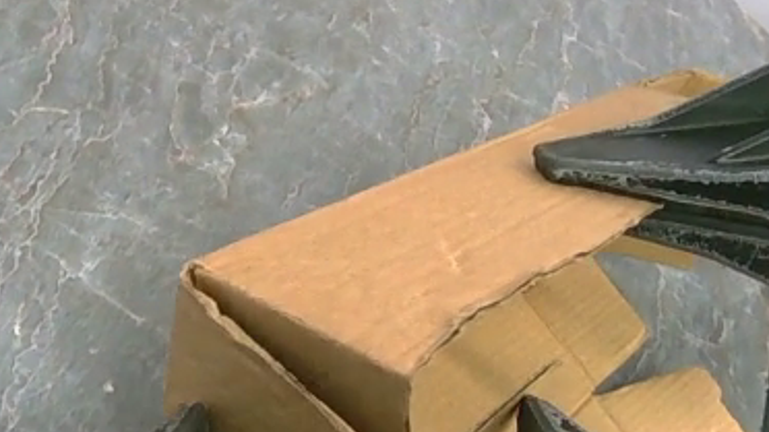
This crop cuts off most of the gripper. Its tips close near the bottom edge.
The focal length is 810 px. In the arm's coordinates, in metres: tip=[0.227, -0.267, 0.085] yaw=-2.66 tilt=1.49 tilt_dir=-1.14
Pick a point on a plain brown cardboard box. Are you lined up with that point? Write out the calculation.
Plain brown cardboard box: at (364, 344)
Going straight down, the gripper lands at: (361, 426)
Error right in the image ≈ -0.014 m
Error up in the image ≈ -0.004 m
Image right, in the arm's axes = (cos(yaw), sin(yaw)) = (cos(-2.66), sin(-2.66)) = (-0.886, -0.463)
Image up, in the arm's axes = (-sin(yaw), cos(yaw)) = (0.463, -0.886)
Move = error right × image right + error up × image up = -0.014 × (-0.886, -0.463) + (-0.004) × (0.463, -0.886) = (0.011, 0.010) m
New position = tip + move = (0.227, -0.267) + (0.011, 0.010) = (0.238, -0.257) m
Distance to move = √(0.011² + 0.010²) = 0.015 m
Lined up (within 0.02 m)? 0.015 < 0.02, so yes
